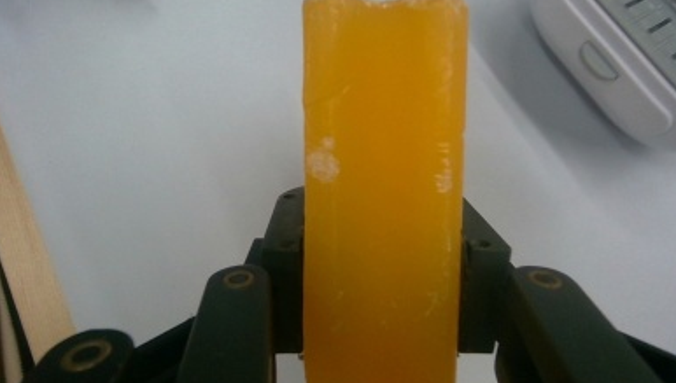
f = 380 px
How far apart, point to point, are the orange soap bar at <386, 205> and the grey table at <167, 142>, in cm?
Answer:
15.7
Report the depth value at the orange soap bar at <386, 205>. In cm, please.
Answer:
7.2
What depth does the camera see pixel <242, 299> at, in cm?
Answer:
6.5
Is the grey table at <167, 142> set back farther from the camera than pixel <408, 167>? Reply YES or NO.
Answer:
YES
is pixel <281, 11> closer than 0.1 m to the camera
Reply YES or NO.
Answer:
NO
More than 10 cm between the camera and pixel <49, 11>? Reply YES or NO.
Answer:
YES
